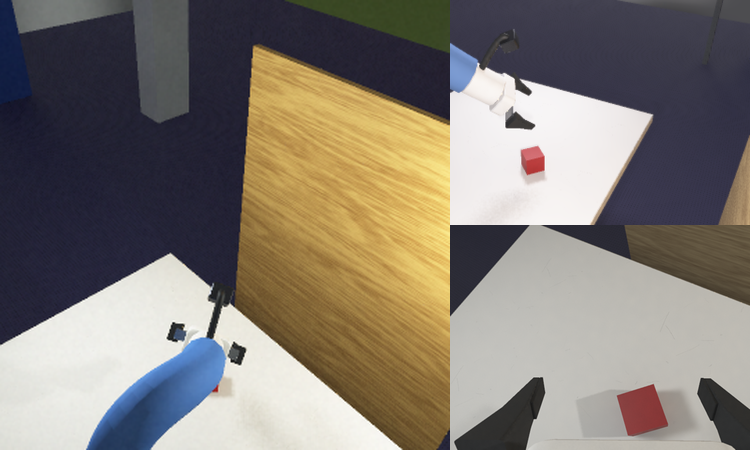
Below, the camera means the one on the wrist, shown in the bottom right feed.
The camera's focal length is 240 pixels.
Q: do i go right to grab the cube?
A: Yes
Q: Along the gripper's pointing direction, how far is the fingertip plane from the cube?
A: 2.9 inches
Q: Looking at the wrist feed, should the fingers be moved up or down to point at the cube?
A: Down
